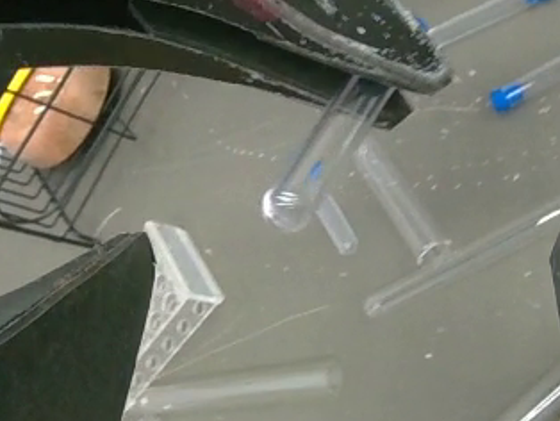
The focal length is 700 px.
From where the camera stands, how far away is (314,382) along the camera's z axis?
437 millimetres

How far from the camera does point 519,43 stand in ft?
1.31

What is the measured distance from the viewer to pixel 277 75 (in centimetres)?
18.1

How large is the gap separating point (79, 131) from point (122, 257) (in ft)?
1.69

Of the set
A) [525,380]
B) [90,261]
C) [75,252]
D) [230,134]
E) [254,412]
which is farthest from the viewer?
[75,252]

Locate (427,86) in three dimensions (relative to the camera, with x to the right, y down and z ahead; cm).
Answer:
(3.9, -3.3, 18.2)

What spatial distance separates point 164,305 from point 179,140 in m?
0.15

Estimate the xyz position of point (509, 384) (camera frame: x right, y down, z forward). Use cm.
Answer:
(11.9, 9.0, 35.8)

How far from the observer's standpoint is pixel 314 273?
45.8 centimetres

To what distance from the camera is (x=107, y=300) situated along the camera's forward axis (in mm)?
129

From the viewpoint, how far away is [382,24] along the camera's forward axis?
0.594 feet

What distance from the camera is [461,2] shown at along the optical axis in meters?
0.43

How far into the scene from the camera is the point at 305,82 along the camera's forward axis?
18.2 centimetres

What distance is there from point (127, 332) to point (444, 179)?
303 millimetres

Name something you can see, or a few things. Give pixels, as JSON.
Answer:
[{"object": "clear plastic rack", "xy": [175, 295]}]

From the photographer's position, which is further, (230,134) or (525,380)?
(230,134)

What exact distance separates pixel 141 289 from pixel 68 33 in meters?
0.06

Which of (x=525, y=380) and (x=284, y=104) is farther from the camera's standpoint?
(x=284, y=104)
